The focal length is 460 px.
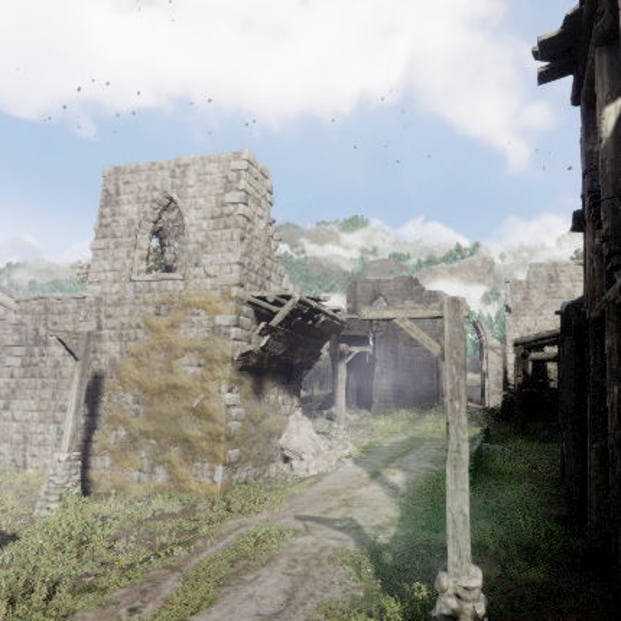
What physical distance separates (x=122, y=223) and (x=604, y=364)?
16027 mm

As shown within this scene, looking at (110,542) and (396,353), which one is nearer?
(110,542)

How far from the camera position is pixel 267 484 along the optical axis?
15.8 metres

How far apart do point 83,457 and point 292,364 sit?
7.47 meters

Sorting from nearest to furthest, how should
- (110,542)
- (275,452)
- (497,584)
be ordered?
(497,584)
(110,542)
(275,452)

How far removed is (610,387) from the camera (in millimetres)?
6986

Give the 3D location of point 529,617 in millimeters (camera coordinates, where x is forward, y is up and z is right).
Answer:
(7003, -4810, 3449)

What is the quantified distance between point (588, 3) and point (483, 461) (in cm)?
1578

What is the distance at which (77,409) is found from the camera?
1471 centimetres

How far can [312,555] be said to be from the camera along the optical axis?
31.1 ft

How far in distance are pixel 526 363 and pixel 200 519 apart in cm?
2157

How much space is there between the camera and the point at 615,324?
274 inches

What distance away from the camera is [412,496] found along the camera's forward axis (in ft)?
44.3

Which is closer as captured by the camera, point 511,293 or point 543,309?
point 543,309

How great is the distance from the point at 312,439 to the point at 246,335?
5.82 m

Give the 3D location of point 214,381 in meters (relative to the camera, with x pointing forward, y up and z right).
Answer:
(15.02, -2.23, -2.91)

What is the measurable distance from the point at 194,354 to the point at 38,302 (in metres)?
8.77

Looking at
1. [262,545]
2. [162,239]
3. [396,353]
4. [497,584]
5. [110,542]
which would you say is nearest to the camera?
[497,584]

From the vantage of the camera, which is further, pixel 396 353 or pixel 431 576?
pixel 396 353

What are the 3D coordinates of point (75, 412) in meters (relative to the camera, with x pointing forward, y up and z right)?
(14.67, -2.99, -6.81)

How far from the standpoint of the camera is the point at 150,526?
12.1m

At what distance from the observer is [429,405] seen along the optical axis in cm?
3566

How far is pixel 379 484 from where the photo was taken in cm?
1472
